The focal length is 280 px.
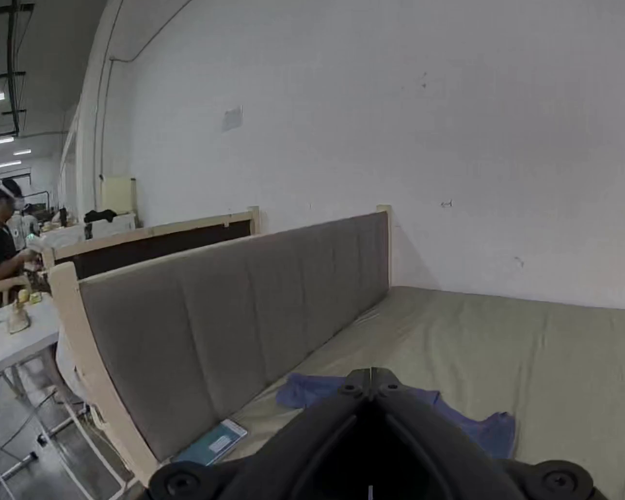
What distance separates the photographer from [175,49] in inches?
86.04

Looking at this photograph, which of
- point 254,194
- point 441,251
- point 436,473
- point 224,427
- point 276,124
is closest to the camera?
point 436,473

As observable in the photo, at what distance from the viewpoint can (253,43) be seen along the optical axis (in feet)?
5.054

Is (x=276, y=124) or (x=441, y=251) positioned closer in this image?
(x=441, y=251)

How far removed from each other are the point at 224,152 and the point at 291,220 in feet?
2.546

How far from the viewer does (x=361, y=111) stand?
3.960ft

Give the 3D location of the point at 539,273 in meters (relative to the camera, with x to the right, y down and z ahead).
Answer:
(0.917, 0.094, 0.859)

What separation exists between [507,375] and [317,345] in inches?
20.86

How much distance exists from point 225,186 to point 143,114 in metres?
2.047

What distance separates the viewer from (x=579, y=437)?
26.0 centimetres

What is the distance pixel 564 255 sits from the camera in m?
0.780

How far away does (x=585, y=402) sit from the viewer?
1.070 ft

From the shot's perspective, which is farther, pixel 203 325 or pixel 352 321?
pixel 352 321

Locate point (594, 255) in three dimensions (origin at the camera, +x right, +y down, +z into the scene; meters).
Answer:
(1.105, 0.012, 0.693)

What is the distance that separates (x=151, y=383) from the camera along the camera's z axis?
1.264 ft

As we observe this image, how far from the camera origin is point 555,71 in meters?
0.644

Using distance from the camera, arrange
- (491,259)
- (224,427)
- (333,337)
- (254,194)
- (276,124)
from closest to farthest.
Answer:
(224,427), (333,337), (491,259), (276,124), (254,194)

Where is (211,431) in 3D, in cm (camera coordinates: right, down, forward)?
(-22.2, 35.6, 46.2)

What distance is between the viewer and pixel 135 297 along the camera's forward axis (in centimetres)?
37.7

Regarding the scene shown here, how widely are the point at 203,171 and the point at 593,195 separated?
2412mm

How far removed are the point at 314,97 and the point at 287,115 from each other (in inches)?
7.94

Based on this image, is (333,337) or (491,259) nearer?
(333,337)

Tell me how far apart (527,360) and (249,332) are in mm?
713
